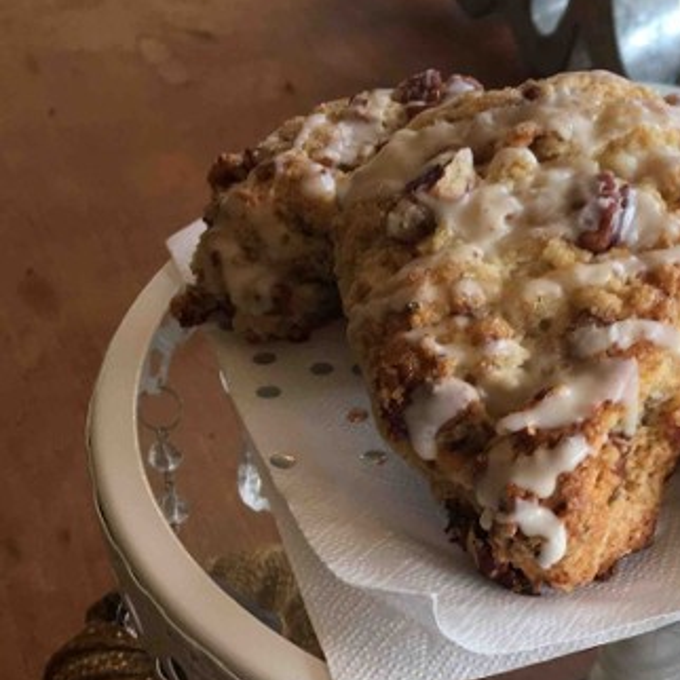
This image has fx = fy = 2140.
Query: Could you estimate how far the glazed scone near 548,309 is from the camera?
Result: ~16.6in
